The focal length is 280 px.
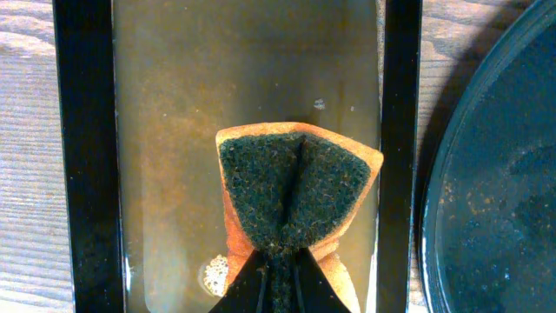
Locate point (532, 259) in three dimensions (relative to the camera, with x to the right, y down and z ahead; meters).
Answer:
(0.167, 0.068, 0.185)

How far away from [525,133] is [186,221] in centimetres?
22.7

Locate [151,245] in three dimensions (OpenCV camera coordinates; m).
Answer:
(-0.088, 0.061, 0.193)

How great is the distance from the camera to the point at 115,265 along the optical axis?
18.7 cm

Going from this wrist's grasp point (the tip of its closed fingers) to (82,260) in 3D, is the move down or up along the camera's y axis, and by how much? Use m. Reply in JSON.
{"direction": "down", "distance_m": 0.025}

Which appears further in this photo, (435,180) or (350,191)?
(435,180)

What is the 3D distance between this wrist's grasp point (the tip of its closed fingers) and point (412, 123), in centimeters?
10.0

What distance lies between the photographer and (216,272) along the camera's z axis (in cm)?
19.3

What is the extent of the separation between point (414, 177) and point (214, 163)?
0.396ft

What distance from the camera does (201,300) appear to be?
0.640ft

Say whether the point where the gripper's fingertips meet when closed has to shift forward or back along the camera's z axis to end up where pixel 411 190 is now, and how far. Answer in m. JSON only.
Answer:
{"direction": "forward", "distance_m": 0.053}

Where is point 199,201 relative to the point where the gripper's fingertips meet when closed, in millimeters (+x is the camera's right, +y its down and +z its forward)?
(-53, -4, 94)

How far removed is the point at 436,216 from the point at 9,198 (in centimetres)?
29.3

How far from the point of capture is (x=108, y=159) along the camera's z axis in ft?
0.583

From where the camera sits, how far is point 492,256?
0.185 m

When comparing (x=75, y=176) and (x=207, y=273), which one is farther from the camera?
(x=207, y=273)

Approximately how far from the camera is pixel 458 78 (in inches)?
7.06

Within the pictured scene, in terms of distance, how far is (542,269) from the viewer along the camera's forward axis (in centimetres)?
18.5

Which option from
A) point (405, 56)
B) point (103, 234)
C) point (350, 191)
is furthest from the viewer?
point (103, 234)

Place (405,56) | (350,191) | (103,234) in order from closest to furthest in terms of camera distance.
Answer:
(350,191) < (405,56) < (103,234)

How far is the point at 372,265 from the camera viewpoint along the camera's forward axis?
18.8cm

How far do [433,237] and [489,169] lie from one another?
0.057 meters

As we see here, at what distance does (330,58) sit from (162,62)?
10.7cm

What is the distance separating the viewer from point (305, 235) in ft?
0.283

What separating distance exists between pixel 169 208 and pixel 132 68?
95 mm

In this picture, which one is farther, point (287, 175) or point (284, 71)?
point (284, 71)

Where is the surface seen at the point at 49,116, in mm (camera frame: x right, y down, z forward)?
(-158, -28, 192)
